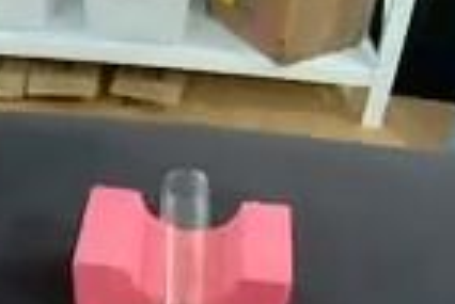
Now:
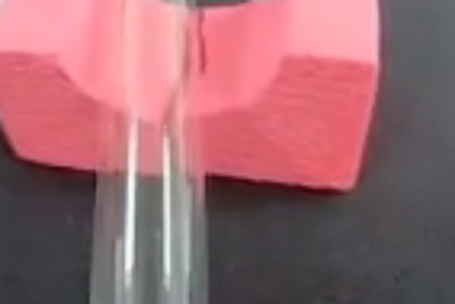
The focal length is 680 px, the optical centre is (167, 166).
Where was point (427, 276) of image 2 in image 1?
out of view
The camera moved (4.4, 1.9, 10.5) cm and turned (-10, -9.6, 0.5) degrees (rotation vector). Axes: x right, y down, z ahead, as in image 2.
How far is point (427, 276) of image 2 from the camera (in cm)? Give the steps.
In image 1: out of view, so can't triangulate
Estimated depth: about 13.8 cm
